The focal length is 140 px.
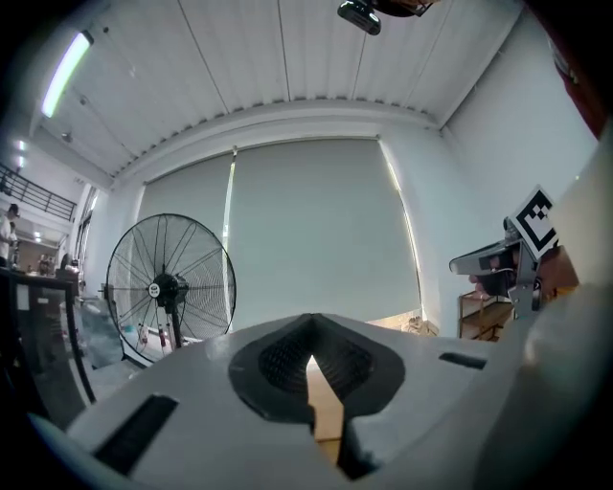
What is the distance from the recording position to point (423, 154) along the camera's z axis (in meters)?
1.20

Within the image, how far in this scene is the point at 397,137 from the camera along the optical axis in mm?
1248

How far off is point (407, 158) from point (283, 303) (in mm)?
1825

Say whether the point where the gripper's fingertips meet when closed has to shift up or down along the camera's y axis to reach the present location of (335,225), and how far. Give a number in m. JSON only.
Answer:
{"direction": "up", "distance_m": 0.200}

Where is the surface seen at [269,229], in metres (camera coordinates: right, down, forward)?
(-0.335, -0.114, 1.251)

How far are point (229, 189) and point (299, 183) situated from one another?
74.1 cm

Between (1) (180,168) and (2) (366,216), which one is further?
(1) (180,168)

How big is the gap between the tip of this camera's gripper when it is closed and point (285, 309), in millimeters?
1122

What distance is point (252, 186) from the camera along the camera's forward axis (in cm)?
135.7

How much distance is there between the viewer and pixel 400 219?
125.1cm

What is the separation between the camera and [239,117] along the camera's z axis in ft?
4.06

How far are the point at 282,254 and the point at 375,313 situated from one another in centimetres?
94.3

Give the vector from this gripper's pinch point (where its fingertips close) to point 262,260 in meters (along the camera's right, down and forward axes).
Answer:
(-0.386, 0.107, 1.081)

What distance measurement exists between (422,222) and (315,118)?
1.54 m

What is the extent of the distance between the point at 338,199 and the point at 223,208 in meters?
1.13

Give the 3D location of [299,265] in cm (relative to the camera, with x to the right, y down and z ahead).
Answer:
(-6.7, 19.5, 117.7)

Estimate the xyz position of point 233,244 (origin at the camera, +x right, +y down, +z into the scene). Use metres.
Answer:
(-0.674, 0.023, 1.228)

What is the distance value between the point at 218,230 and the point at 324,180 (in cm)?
113.5

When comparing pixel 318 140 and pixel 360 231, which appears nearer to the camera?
pixel 360 231

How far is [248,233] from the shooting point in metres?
1.25

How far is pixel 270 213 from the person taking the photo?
1283 millimetres

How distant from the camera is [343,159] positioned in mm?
1408

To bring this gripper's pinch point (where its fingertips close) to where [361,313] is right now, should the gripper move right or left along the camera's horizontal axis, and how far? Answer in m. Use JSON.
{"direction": "right", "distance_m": 0.438}

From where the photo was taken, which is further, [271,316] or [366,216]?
[366,216]

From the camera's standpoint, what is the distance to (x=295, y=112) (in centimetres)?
125.5
